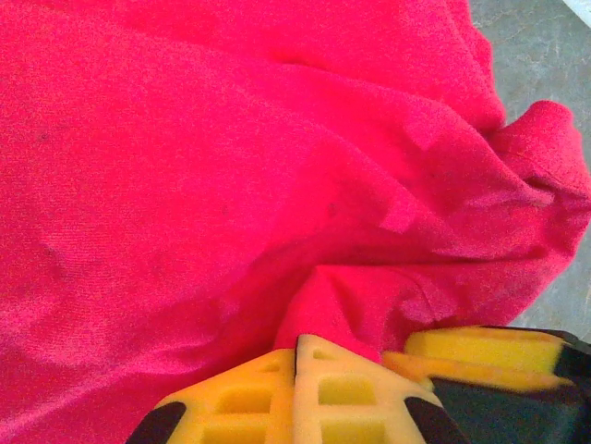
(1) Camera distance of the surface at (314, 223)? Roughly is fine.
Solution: Its depth is about 14 cm.
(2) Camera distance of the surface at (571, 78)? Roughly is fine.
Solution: Its depth is about 32 cm.
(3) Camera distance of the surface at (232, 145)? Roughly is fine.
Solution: Its depth is about 12 cm.
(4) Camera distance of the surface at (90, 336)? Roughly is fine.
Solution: Its depth is about 10 cm.
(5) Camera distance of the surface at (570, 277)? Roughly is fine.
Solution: Its depth is about 37 cm.
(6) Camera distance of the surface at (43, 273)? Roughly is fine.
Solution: Its depth is about 9 cm.
